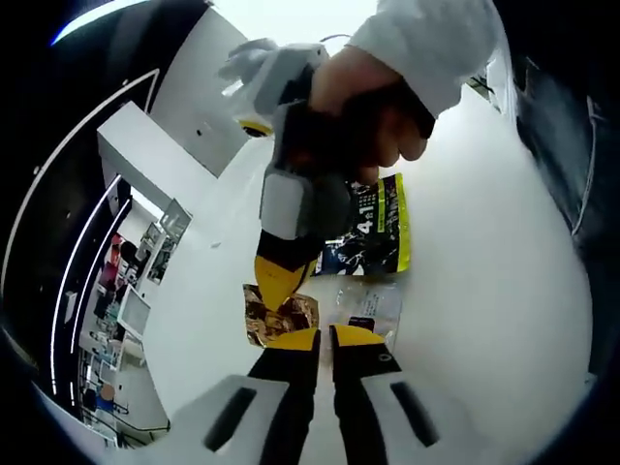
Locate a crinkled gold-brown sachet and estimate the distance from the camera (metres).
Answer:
[276,318], 0.143 metres

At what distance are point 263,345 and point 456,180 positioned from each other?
0.762 feet

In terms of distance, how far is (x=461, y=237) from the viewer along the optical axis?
0.132 metres

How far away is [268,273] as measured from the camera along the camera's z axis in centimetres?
11.8

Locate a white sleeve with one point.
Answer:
[436, 39]

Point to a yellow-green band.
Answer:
[403, 232]

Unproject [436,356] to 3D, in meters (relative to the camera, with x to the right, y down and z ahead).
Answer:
(0.081, 0.082, 0.099)

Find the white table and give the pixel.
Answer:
(485,292)

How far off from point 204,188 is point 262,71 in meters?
2.931

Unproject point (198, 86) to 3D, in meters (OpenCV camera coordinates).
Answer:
(-1.684, -2.123, 2.042)

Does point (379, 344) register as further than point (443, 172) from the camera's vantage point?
No

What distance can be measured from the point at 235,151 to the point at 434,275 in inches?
133.67

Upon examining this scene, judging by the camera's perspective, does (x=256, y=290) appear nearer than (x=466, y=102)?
Yes

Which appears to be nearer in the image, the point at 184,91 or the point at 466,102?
the point at 466,102

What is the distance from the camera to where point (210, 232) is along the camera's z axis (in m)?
0.539

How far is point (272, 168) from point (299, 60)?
0.068m

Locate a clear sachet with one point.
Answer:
(374,302)

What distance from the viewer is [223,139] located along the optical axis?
278.5cm

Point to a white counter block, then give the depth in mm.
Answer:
[155, 160], 1976 mm

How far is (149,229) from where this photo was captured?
2.667 metres

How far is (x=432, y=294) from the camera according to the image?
12.6cm

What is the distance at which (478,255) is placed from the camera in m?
0.116

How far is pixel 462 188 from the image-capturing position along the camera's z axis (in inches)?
5.95
